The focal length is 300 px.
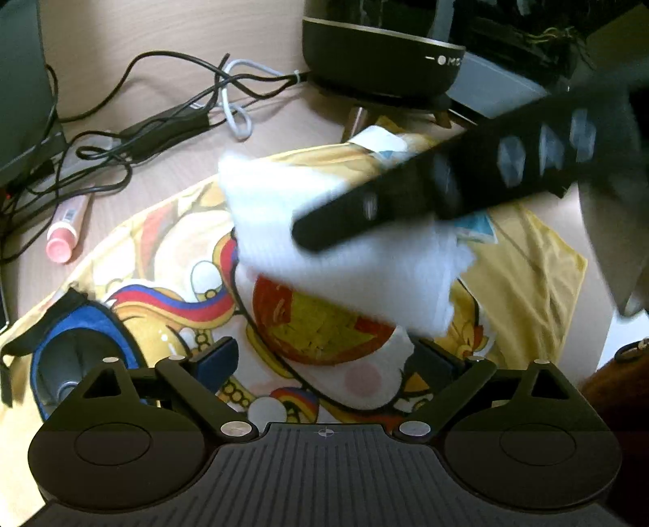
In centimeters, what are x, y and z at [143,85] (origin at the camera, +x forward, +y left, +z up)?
(29.5, 24.4, 24.0)

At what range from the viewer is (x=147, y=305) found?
185mm

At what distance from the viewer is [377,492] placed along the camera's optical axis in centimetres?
4.2

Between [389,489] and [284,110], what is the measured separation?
17.35 inches

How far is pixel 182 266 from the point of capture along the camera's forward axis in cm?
20.9

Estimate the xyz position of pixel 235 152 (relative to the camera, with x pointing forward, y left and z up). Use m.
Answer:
(0.314, 0.103, 0.127)

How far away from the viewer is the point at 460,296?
21.2 cm

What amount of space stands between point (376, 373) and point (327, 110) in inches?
14.61

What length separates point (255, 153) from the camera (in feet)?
1.033

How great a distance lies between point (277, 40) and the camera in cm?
36.3

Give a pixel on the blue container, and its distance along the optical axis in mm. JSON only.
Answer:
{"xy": [81, 337], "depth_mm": 142}

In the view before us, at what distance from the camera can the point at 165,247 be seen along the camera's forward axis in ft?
0.717

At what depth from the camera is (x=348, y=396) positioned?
0.163m

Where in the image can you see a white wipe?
(345, 251)

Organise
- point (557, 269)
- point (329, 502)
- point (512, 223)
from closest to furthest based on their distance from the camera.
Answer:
point (329, 502) → point (557, 269) → point (512, 223)

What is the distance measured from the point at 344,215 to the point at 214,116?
0.365 m

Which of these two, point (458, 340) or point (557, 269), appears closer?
point (458, 340)

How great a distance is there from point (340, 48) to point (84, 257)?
320mm

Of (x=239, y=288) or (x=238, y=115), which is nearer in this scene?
(x=239, y=288)

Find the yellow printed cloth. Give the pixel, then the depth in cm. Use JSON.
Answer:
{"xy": [527, 276], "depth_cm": 23.2}
